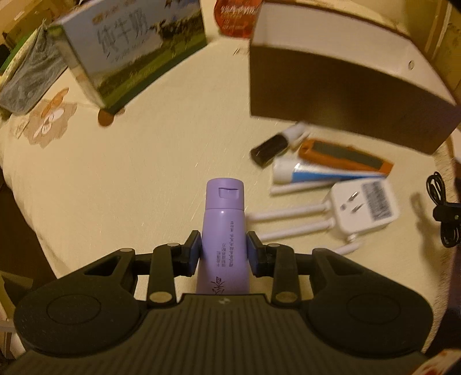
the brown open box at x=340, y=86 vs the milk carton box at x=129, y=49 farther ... milk carton box
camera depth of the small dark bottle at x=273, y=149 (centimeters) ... 26
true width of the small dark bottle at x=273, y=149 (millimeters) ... 23
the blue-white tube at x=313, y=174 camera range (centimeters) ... 22
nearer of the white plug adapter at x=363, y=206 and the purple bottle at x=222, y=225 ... purple bottle
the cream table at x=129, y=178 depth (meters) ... 0.28
